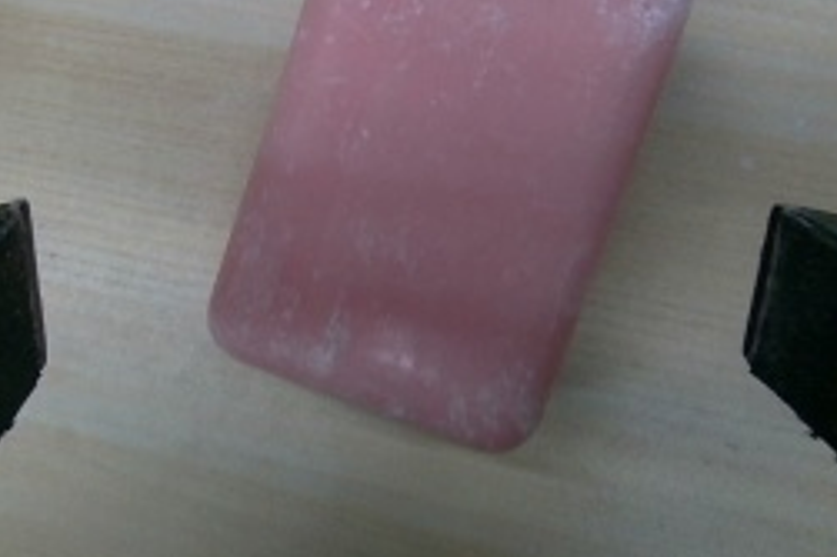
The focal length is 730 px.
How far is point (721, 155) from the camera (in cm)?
12.3
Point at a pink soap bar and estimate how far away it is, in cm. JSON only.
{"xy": [451, 155], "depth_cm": 10.1}
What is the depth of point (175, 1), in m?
0.14
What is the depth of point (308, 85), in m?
0.10
